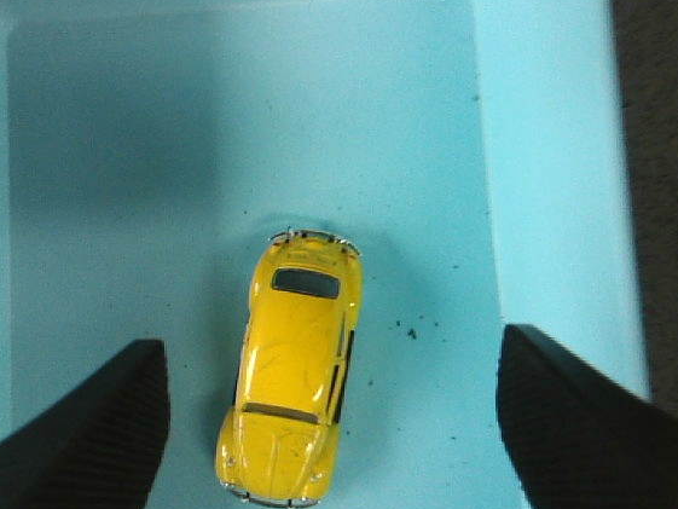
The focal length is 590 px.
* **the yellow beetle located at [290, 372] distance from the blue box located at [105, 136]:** 14.1 cm
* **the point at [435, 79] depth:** 26.9 cm
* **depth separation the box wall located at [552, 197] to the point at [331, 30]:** 5.9 cm
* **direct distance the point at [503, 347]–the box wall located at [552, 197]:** 11.8 cm
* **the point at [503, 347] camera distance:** 11.0 cm
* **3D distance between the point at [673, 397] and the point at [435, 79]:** 17.5 cm
